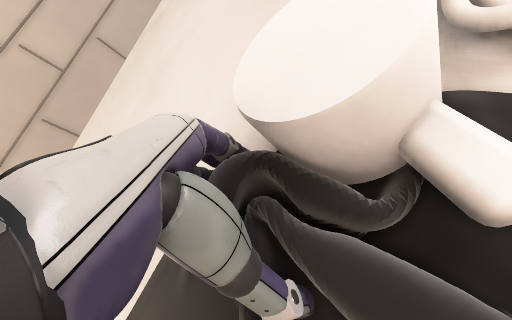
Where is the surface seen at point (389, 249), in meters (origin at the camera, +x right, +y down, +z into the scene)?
(0.080, 0.053, 0.141)

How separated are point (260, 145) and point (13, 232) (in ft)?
0.704

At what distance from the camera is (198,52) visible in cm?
47.0

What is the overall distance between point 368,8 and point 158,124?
114 millimetres

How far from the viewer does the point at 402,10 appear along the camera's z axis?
103 millimetres

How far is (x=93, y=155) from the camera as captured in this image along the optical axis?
6.5 cm

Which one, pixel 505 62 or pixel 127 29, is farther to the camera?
pixel 127 29

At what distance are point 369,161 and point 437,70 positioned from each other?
55 millimetres

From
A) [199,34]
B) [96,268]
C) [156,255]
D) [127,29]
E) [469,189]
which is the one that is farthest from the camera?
[127,29]

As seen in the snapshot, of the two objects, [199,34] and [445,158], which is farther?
[199,34]

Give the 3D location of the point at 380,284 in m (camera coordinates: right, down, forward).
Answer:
(0.055, 0.055, 0.105)

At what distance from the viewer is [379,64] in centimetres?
9.7

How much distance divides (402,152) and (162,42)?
2.338 ft

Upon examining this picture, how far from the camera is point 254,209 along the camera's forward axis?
0.505 feet

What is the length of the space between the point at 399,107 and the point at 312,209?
0.235ft

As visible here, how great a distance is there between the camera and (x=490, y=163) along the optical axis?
0.319 feet

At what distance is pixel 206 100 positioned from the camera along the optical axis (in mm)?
364

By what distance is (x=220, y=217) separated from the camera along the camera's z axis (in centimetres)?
8.5

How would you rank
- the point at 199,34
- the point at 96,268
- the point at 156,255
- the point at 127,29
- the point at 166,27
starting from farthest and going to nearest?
the point at 127,29 > the point at 166,27 > the point at 199,34 > the point at 156,255 > the point at 96,268

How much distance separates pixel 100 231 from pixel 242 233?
51mm

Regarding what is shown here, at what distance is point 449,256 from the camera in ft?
0.408

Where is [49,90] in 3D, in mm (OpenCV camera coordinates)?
(-768, -258, 879)
